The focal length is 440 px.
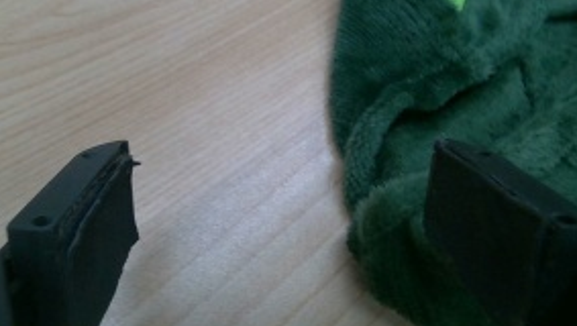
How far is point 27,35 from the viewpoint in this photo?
5.72 inches

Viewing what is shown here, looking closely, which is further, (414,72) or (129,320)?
(414,72)

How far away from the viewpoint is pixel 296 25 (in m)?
0.166

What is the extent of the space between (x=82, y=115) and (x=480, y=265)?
0.120 m

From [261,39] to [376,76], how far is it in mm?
43

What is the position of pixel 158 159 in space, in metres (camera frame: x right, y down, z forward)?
(-0.042, -0.001, 0.137)

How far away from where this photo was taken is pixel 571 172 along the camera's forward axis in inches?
5.28

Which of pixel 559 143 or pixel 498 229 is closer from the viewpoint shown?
pixel 498 229

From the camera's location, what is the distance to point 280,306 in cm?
12.8

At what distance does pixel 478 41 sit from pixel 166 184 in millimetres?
111

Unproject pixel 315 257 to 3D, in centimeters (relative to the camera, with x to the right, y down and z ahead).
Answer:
(0.7, 2.8, 13.5)

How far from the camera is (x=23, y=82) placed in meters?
0.139

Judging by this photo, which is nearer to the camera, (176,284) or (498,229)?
(498,229)

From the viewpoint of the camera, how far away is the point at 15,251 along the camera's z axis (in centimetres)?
6.2

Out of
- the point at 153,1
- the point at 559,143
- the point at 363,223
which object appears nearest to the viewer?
the point at 363,223

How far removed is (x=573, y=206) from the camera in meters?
0.074

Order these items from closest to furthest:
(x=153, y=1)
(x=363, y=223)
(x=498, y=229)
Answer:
(x=498, y=229) < (x=363, y=223) < (x=153, y=1)

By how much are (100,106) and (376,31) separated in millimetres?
96

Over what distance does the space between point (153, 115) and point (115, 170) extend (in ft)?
0.200

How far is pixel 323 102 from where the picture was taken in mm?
155

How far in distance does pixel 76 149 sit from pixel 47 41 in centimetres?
4.4

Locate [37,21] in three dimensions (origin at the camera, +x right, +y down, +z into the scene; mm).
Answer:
(-91, -51, 148)

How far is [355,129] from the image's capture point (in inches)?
5.64
